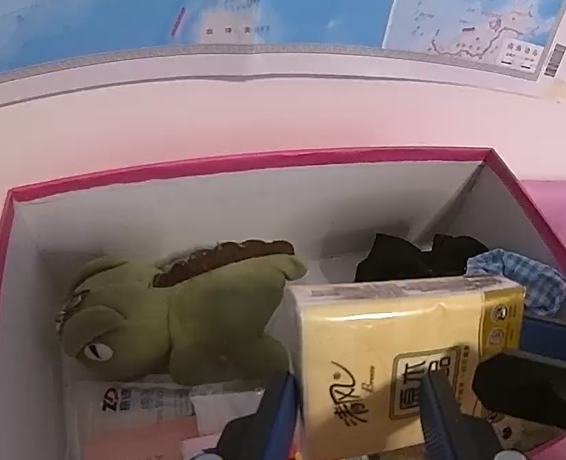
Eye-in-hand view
Prompt: What's the additional depth of point <245, 282> compared with point <322, 363>? I need it in centimeters. Roughly is fine. Answer in a sentence.
Response: The gap is 9 cm.

Prompt: How far from the camera would you say the pink box located at <22, 202> is? I need it in centimeters. Roughly is fine. Answer in a sentence.
Response: It's 18 cm away.

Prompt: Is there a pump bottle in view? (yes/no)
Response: No

Prompt: I want to know how far the yellow tissue pack located at <397, 354> is from the camera. I need it in centimeters. Roughly is fine. Tell me briefly.
Response: Around 11 cm.

